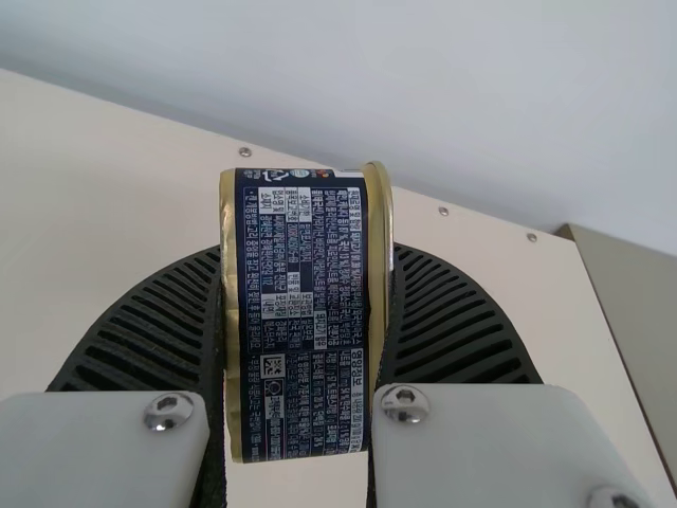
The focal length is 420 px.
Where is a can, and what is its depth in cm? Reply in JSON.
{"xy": [307, 233], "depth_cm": 10.9}
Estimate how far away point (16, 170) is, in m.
0.368
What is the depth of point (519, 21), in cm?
41.4
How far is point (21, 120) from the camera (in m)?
0.400
